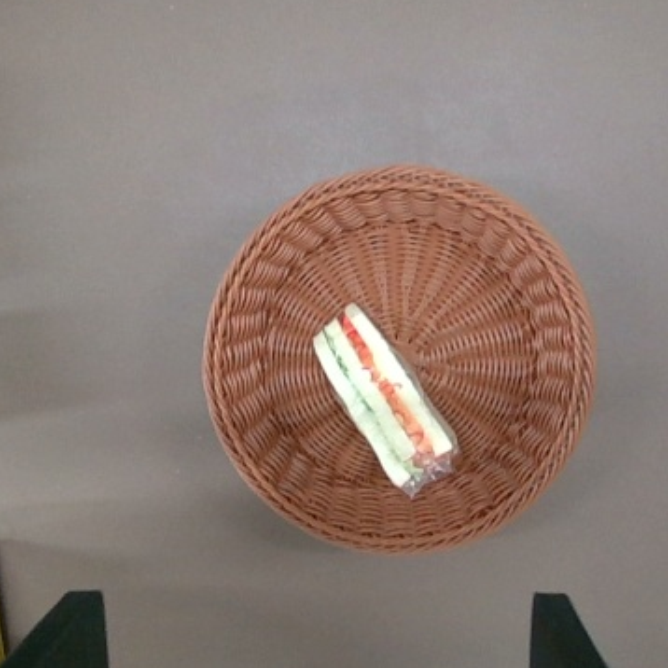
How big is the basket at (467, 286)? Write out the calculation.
Real size ≈ 29.1 cm
Edges: (263, 498), (536, 225)
Apparent size = √((536 − 263)² + (498 − 225)²) = 386 px
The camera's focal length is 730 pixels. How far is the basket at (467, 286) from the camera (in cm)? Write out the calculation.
Distance from the camera = focal length × real size ÷ apparent size = 730 × 29.1 ÷ 386 = 55.0 cm
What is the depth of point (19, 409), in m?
0.609
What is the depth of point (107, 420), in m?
0.609
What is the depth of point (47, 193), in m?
0.581
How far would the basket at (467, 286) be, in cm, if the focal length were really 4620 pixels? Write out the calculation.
Distance from the camera = focal length × real size ÷ apparent size = 4620 × 29.1 ÷ 386 = 348.3 cm
